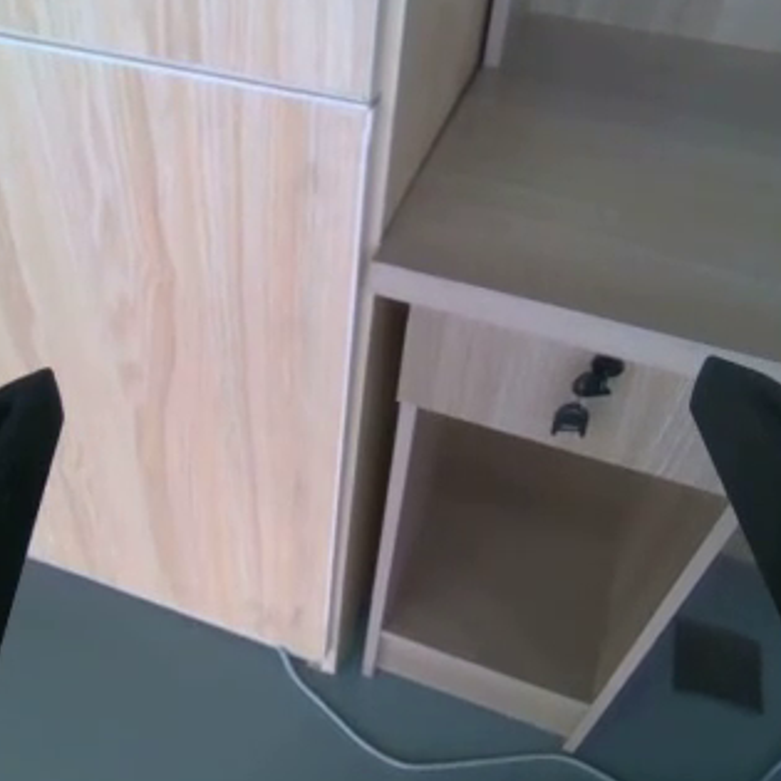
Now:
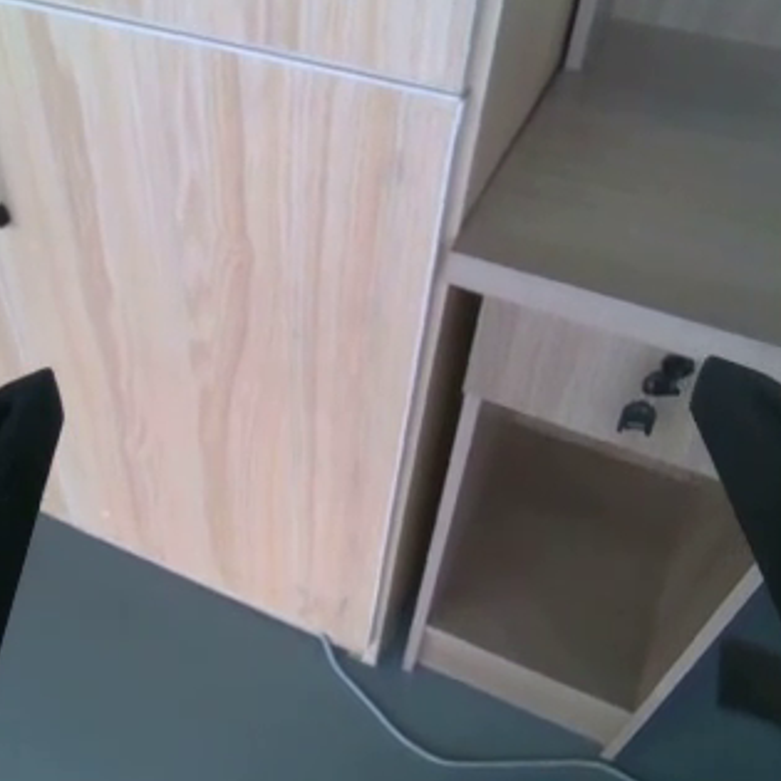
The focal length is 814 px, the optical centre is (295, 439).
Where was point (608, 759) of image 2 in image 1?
[570, 751]
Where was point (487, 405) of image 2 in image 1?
[422, 412]
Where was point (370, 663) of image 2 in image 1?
[329, 671]
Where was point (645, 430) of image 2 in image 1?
[580, 431]
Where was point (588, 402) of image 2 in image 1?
[522, 406]
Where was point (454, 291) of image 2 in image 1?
[380, 301]
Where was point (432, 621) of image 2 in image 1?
[387, 626]
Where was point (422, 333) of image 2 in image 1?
[351, 344]
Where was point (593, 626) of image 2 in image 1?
[548, 620]
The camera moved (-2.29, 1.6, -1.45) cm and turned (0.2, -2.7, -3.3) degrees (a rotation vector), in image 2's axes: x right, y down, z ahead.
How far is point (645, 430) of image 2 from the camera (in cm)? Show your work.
Match in image 1: (580, 431)
Lens distortion: small
With the camera's turn undone = (580, 431) rotated by (-0.2, 2.7, 3.3) degrees = (624, 452)
Shift in y = 452 - 430 = 22 px
Pixels from centre = 452 - 439 = 13 px
Depth = (focal length * move down - pixels from centre * move ahead) / shift = (814 * 1.6 - 13 * (-1.45)) / 22 = (1302.4 - (-18.85)) / 22 = 1321.25 / 22 = 60.1 cm
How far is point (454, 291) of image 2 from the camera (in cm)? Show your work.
Match in image 1: (380, 301)
Lens distortion: small
With the camera's turn undone = (380, 301) rotated by (-0.2, 2.7, 3.3) degrees = (427, 309)
Shift in x = 427 - 454 = -27 px
Pixels from centre = 427 - 295 = 132 px
Depth = (focal length * move right - pixels from centre * move ahead) / shift = (814 * (-2.29) - 132 * (-1.45)) / (-27) = (-1864.06 - (-191.4)) / (-27) = -1672.66 / (-27) = 62.0 cm
